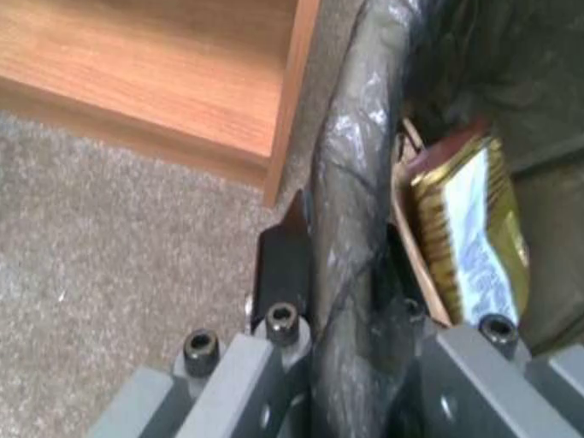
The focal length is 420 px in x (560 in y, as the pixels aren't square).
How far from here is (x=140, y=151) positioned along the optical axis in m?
0.402

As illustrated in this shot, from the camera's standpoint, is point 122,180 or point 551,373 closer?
point 551,373

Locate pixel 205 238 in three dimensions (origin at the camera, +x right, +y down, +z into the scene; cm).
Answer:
(-8.0, 1.3, 38.8)

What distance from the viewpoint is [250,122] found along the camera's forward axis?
37.2 cm

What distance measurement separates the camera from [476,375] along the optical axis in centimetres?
8.0

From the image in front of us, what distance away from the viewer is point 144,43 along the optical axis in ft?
1.244

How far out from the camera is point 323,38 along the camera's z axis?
1.675ft

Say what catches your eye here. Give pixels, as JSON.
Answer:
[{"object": "gold-and-white snack packet", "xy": [474, 233]}]

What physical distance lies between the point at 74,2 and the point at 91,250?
0.570 ft

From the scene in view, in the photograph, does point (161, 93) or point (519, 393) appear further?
point (161, 93)

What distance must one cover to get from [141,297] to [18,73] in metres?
0.175

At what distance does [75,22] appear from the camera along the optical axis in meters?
0.370

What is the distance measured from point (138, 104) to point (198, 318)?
14.8 centimetres

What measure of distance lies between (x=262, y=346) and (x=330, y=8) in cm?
49.7

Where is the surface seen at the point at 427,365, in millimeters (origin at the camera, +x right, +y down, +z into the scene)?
(30, 24, 93)

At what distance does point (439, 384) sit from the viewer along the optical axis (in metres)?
0.089

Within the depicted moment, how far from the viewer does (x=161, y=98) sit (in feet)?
1.194

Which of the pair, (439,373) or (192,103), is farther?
(192,103)
